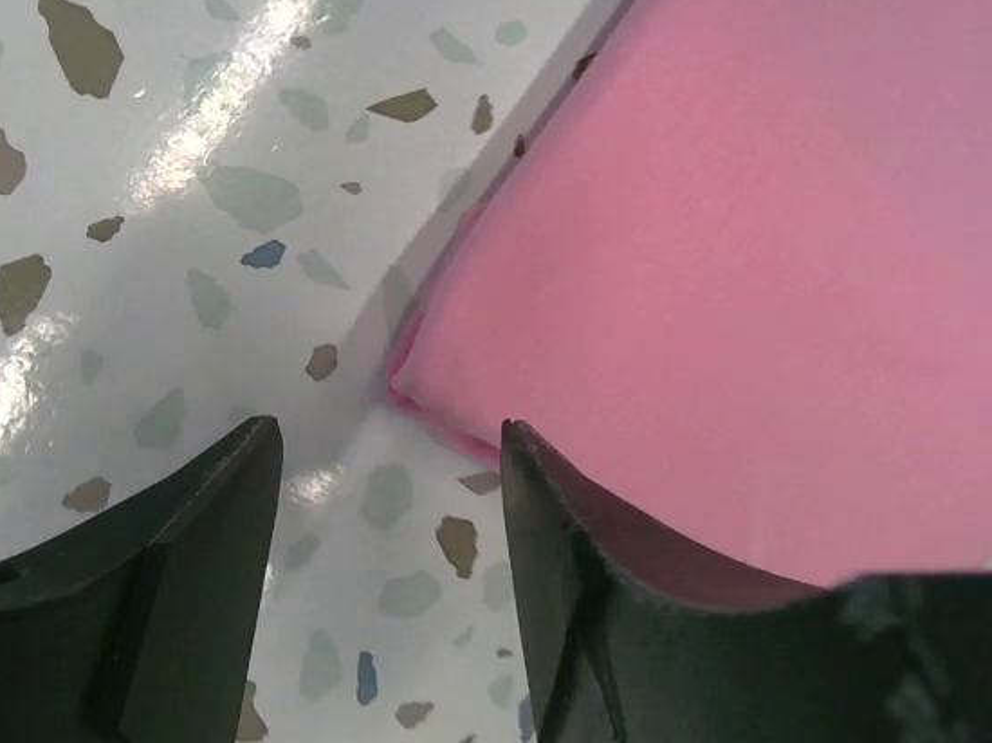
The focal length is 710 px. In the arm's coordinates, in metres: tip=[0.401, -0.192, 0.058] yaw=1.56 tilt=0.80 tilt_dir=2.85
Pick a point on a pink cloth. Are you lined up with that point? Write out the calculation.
Pink cloth: pixel (725, 284)
Where the gripper would land, going straight down: (350, 393)
Error right in the picture ~ 0.109 m
Error up in the picture ~ 0.029 m
Picture right, in the arm's axes = (cos(yaw), sin(yaw)) = (cos(1.56), sin(1.56)) = (0.011, 1.000)
Picture up, in the arm's axes = (-sin(yaw), cos(yaw)) = (-1.000, 0.011)
Move = error right * picture right + error up * picture up = 0.109 * (0.011, 1.000) + 0.029 * (-1.000, 0.011) = (-0.028, 0.109) m
Target = tip + move = (0.401, -0.192) + (-0.028, 0.109) = (0.373, -0.083) m
Distance to move = sqrt((-0.028)**2 + 0.109**2) = 0.113 m
Lined up (within 0.02 m)? 0.113 >= 0.02, so no
